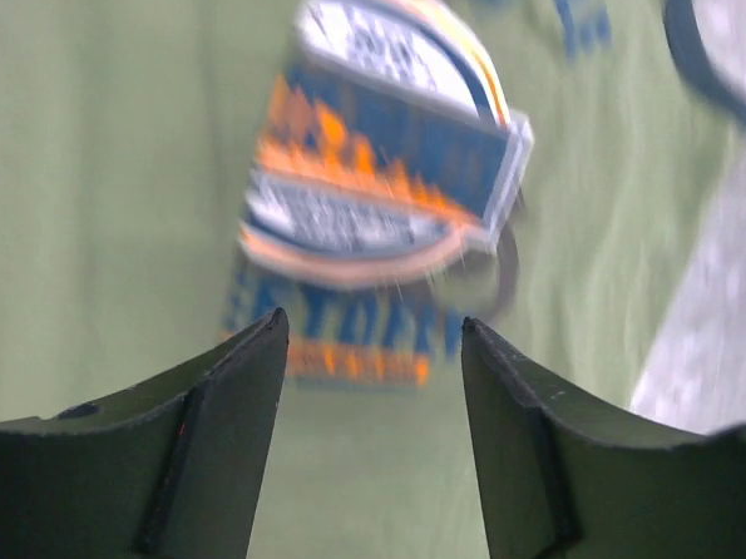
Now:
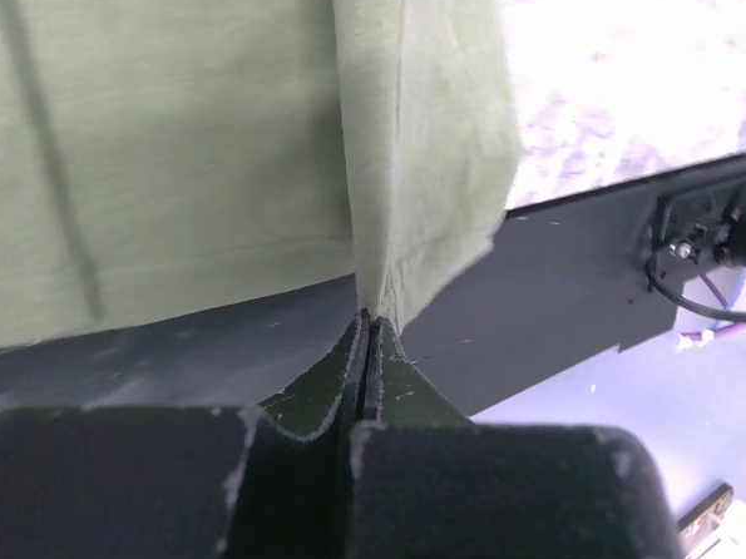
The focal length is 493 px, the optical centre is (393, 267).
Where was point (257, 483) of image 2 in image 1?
on the gripper
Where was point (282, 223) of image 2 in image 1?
out of view
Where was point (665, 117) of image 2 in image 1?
out of view
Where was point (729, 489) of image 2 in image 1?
out of view
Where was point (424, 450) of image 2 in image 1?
on the gripper
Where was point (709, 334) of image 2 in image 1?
out of view
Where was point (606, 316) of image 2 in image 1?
out of view
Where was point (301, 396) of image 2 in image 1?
on the gripper
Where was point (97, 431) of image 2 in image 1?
on the gripper
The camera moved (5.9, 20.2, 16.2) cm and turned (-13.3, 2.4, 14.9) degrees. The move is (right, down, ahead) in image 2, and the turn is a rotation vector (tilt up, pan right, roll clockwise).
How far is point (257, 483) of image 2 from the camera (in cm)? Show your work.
Same point in image 1: it moves with the camera, so can't triangulate
Depth: about 3.9 cm
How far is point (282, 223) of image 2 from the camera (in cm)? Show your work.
Same point in image 1: out of view, so can't triangulate
Depth: about 19.3 cm
